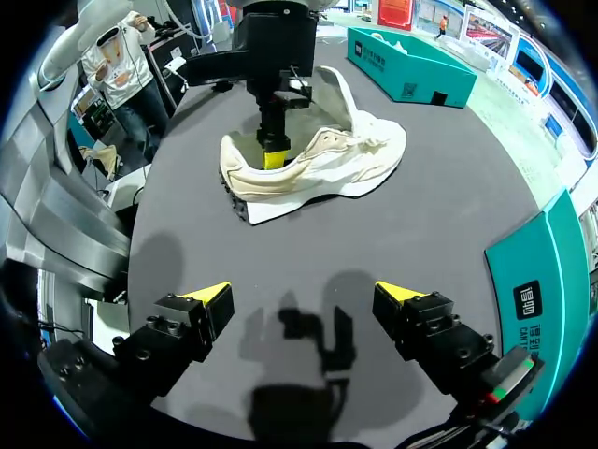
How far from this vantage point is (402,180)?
29.4cm

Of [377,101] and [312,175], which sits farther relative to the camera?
[377,101]

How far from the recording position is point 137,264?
25.2 centimetres

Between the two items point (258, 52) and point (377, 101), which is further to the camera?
point (377, 101)

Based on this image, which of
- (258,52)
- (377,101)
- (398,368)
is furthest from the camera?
(377,101)

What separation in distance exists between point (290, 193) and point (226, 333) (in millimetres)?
201

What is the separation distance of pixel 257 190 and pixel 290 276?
0.370 feet

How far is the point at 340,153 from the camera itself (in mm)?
219

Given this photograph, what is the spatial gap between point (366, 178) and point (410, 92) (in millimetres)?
339

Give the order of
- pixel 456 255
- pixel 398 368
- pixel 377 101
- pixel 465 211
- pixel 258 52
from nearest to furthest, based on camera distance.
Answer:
pixel 258 52, pixel 398 368, pixel 456 255, pixel 465 211, pixel 377 101

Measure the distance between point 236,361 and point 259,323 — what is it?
0.064m

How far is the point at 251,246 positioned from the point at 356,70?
2.030ft

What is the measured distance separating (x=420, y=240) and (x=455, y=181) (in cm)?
16.2

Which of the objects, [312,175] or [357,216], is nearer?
[312,175]

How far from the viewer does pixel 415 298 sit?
0.248 feet

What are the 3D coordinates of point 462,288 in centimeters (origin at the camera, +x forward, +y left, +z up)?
(20.3, -23.3, -10.7)

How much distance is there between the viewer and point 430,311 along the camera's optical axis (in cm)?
6.3

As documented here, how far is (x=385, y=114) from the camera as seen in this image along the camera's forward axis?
379 mm

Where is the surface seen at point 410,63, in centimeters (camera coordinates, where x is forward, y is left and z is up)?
(30.1, -24.5, 34.5)

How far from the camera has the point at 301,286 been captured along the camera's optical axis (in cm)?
23.2

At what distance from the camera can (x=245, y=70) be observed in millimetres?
127

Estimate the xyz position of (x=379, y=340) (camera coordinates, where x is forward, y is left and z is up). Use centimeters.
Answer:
(19.1, -9.3, -15.2)

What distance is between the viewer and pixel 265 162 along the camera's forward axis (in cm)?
21.3
